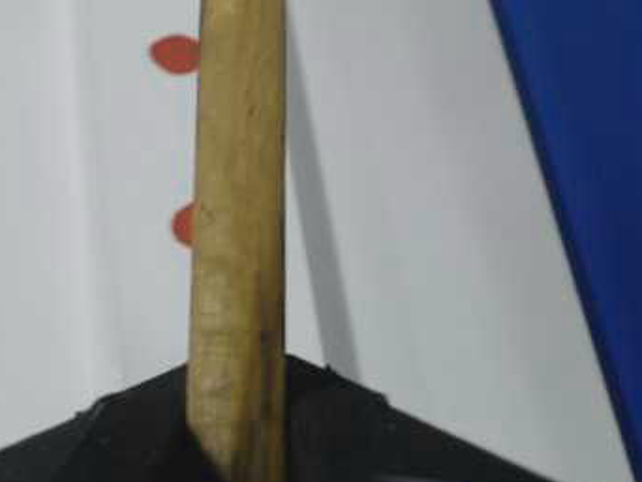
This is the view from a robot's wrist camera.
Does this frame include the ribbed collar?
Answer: No.
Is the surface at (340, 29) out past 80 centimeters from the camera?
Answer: No.
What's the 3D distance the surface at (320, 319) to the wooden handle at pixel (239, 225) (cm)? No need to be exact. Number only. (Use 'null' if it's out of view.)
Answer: 22
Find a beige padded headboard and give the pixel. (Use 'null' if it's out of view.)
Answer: null
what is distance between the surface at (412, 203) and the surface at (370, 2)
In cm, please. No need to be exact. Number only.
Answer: 8
